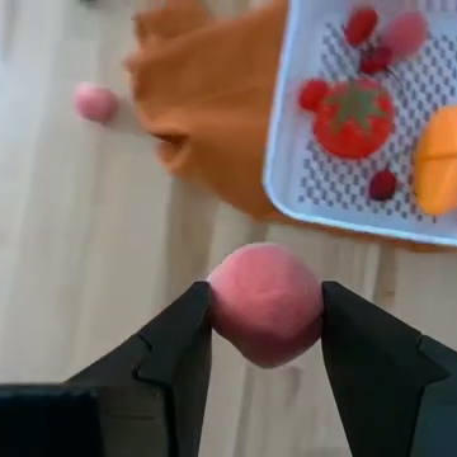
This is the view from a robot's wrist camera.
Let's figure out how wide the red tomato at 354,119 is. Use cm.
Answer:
5.2 centimeters
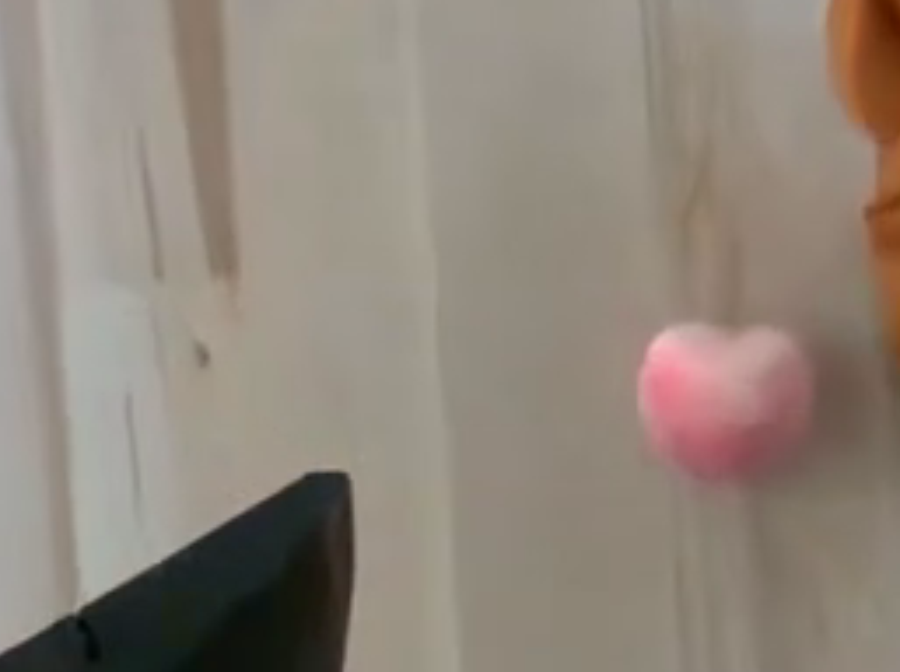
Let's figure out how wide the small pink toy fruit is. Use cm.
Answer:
3.2 centimeters
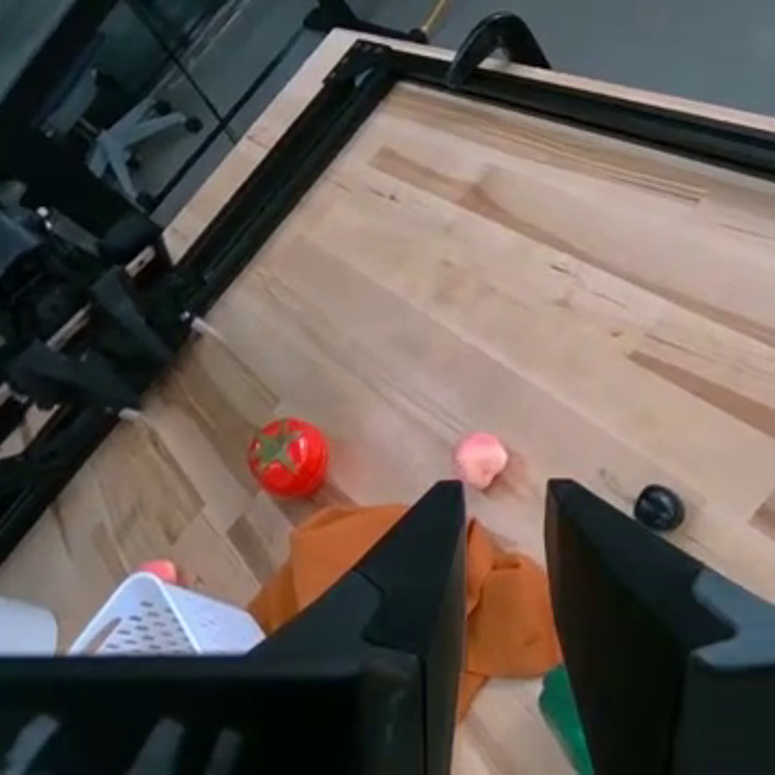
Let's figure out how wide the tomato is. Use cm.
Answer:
5.3 centimeters
